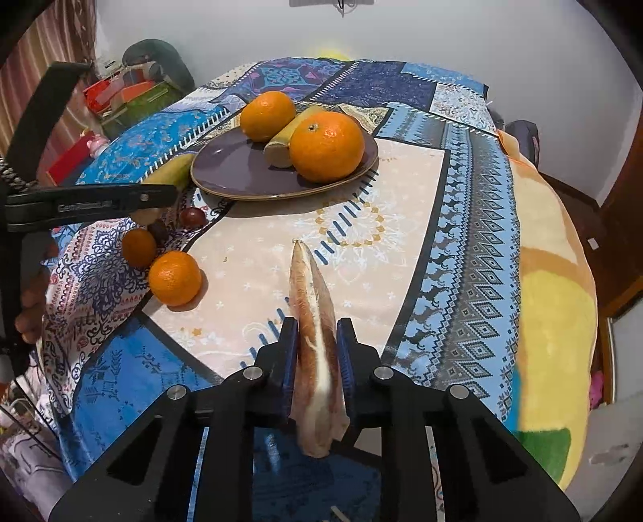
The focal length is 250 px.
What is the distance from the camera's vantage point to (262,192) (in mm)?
204

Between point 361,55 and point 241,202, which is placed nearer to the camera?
point 241,202

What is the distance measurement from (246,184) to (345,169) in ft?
0.310

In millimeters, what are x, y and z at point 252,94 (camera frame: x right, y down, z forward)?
(-113, -317, 371)

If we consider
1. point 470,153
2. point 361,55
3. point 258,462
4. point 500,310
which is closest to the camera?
point 258,462

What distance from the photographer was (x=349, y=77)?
415 mm

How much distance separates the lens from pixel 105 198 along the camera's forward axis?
3.98 inches

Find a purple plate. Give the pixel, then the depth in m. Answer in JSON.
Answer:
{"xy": [225, 169], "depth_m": 0.237}

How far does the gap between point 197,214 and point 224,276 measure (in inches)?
2.84

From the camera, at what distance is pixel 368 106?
1.087 feet

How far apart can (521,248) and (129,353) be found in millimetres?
313

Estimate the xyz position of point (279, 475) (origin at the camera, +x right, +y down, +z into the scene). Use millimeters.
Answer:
(-18, 107, 93)

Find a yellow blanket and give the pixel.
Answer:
[555, 301]

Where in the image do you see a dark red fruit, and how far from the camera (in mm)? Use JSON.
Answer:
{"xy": [193, 217], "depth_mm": 195}

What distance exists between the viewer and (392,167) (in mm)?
223

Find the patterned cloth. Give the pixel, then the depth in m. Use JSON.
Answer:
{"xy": [402, 241], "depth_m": 0.174}

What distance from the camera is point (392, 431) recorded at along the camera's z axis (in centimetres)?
5.2

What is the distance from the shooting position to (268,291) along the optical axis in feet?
0.515

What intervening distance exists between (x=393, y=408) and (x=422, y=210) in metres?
0.169

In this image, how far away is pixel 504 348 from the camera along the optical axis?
4.64 inches

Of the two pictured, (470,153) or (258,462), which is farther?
(470,153)
